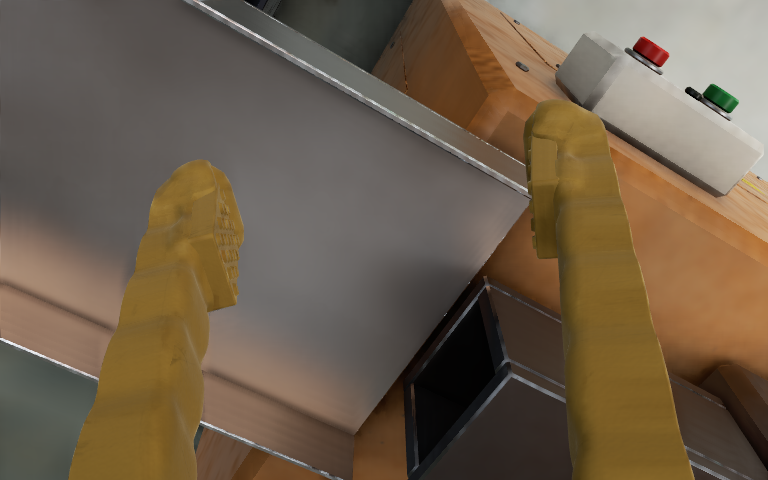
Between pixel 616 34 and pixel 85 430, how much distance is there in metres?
1.139

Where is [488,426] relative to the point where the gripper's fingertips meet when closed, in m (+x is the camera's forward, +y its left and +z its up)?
(0.182, -0.056, -0.113)

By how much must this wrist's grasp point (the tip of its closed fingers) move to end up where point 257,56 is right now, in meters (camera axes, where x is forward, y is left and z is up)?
(0.197, 0.068, 0.084)

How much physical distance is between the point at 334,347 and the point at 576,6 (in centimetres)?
82.5

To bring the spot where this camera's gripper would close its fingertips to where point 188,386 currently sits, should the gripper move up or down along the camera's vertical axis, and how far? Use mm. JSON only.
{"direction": "down", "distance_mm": 39}

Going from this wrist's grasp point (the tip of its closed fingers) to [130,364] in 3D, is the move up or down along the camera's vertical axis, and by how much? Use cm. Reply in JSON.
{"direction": "down", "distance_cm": 3.5}

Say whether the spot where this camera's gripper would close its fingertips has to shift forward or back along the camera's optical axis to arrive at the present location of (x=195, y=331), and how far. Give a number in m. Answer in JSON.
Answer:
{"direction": "back", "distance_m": 0.049}

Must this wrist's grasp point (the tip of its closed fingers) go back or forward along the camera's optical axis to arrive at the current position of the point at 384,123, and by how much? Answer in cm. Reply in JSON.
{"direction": "forward", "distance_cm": 21.5}

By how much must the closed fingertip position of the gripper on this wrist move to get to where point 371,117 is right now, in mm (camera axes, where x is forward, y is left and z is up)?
(213, 6, 54)

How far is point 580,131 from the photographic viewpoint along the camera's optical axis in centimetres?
15.1

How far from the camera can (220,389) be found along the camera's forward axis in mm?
464

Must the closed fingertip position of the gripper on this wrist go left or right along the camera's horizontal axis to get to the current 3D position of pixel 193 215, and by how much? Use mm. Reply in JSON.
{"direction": "left", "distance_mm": 41}

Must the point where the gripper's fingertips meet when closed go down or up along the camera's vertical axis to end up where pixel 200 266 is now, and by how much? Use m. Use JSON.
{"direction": "down", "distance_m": 0.021}

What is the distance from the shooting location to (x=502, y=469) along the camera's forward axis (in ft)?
1.213

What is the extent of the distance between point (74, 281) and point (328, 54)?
0.735 feet

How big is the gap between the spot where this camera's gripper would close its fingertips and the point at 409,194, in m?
0.237

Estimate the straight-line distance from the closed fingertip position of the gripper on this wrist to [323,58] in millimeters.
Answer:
196

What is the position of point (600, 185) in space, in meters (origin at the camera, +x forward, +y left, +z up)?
(0.130, -0.042, 0.010)

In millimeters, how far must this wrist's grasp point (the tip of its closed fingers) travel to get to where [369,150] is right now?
226

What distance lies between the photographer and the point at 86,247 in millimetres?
425
